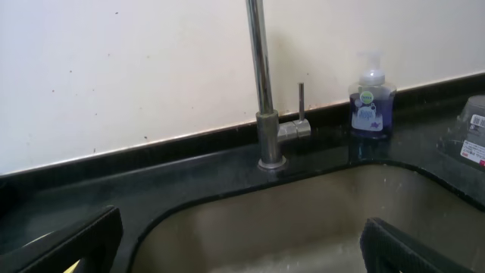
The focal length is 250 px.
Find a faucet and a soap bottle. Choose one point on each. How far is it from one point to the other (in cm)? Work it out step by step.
Faucet: at (275, 133), depth: about 42.3 cm
Soap bottle: at (371, 92), depth: about 48.4 cm
Gap in the image plane: about 21.3 cm
Depth gap = 48.4 - 42.3 = 6.1 cm
Straight-line distance = sqrt(gap in the image plane^2 + depth gap^2) = sqrt(21.3^2 + 6.1^2) = 22.2 cm
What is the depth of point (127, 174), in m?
0.492
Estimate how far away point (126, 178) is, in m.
0.479
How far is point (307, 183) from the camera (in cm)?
41.9
